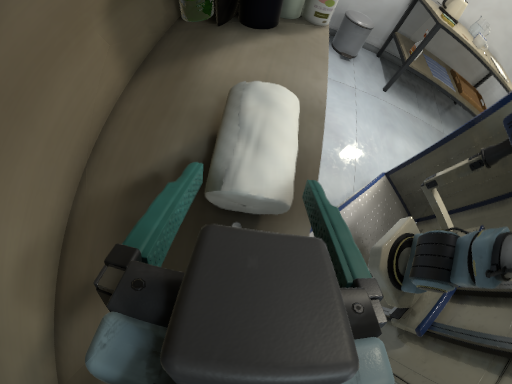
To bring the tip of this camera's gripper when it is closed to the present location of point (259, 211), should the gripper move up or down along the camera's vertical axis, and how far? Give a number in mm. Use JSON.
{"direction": "down", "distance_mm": 29}

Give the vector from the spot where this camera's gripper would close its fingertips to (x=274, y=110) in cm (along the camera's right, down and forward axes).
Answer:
(1.8, -6.3, 1.4)

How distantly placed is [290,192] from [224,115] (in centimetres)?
9.4

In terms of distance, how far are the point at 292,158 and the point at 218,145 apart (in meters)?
0.065

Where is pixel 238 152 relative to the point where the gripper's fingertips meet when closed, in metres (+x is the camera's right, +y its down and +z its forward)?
(-0.013, -0.023, 0.005)

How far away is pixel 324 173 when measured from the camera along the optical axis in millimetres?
1156

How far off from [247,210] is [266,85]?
0.409ft

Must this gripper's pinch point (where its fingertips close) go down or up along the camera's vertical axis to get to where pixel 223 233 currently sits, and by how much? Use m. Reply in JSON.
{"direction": "down", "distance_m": 0.018}

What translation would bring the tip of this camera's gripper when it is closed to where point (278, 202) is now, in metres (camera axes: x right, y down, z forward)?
(0.019, 0.017, 0.001)

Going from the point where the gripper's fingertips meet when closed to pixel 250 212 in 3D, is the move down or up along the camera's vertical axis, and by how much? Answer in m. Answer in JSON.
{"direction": "down", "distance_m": 0.030}

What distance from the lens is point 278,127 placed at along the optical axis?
0.587 feet

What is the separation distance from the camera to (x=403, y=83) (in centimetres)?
147.9

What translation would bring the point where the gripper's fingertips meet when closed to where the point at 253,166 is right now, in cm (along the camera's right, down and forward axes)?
(-0.1, -1.1, 0.0)

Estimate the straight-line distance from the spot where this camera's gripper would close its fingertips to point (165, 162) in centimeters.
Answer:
13.2

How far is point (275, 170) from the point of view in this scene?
0.170 metres

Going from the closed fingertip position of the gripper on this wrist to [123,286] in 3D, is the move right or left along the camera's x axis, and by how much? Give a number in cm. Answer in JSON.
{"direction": "left", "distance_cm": 3.7}

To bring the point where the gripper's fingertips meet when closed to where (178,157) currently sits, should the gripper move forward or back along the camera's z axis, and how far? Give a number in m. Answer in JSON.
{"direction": "forward", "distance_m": 0.077}

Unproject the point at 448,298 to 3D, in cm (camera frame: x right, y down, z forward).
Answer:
(45.9, 25.4, 32.5)

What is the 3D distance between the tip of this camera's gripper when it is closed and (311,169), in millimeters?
113

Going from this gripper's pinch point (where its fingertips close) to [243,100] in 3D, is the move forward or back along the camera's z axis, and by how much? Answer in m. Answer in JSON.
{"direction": "forward", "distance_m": 0.019}
